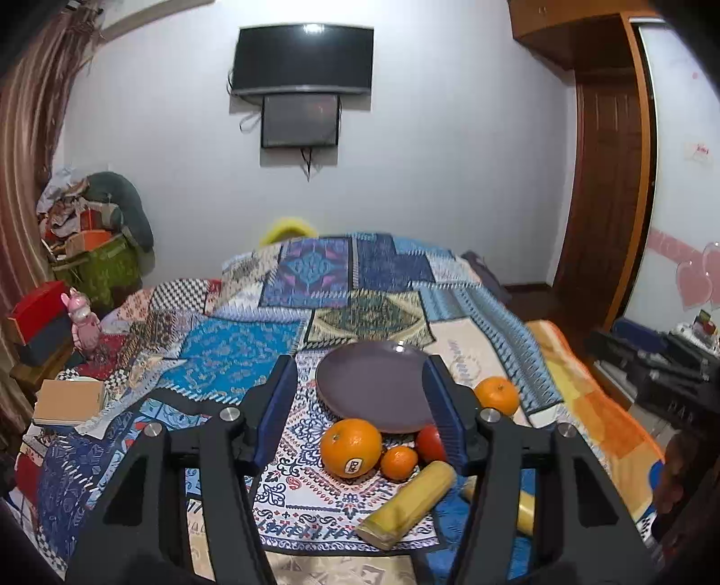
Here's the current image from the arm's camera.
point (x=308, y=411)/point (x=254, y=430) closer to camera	Point (x=254, y=430).
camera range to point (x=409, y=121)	134cm.
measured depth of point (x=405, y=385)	37cm.
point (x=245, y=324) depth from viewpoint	54cm.
